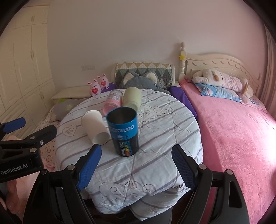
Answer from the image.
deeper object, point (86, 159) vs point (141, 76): point (141, 76)
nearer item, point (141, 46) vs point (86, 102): point (86, 102)
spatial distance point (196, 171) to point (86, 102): 56 cm
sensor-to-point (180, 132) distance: 32 cm
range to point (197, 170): 7 cm
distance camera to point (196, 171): 7 cm
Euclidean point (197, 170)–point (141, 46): 140 cm
